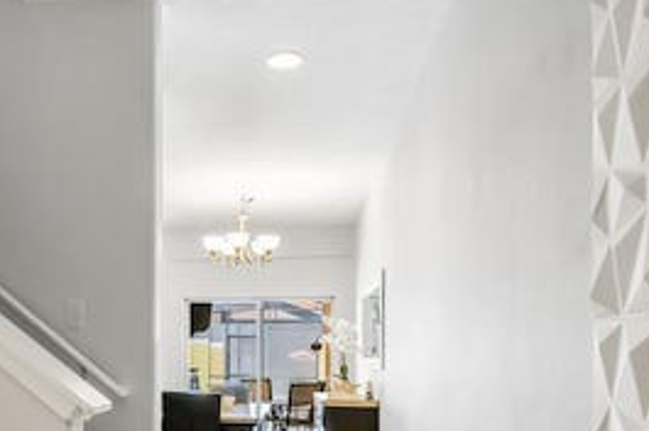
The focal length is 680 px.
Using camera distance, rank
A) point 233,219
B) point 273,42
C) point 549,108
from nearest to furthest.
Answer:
1. point 549,108
2. point 273,42
3. point 233,219

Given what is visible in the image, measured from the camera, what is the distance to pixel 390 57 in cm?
364

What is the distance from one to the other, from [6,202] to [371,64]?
194 centimetres

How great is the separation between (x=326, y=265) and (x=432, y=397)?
15.0 feet

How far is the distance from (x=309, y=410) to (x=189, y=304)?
6.51 feet

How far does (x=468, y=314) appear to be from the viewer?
2.58 m

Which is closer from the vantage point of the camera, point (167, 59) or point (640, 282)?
point (640, 282)

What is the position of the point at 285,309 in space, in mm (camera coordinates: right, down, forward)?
(-554, 1281, 8994)

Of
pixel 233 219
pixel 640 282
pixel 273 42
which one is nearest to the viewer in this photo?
pixel 640 282

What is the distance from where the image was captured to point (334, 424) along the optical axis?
16.7ft

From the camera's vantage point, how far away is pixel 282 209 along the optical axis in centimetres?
704

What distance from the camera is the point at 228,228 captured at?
7.76m

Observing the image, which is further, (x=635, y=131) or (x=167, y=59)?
(x=167, y=59)

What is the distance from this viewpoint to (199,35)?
3.33 meters

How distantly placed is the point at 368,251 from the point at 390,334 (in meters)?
1.68

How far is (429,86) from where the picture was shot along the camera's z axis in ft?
11.7

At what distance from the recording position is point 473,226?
2.59 metres

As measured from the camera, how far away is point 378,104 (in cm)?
425

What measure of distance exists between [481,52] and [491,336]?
1.00m

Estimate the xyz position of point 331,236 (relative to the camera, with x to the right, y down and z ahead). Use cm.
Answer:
(4, 28, 778)

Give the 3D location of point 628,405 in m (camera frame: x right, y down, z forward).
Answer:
(0.51, 0.33, 1.21)

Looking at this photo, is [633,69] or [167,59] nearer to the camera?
[633,69]

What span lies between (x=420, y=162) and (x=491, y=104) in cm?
136
